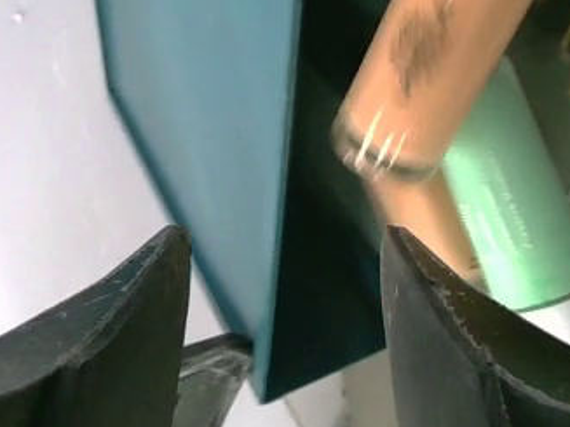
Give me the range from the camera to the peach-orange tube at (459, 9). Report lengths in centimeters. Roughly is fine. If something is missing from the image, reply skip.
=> 16 centimeters
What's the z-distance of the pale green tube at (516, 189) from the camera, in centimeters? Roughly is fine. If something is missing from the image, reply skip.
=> 19 centimeters
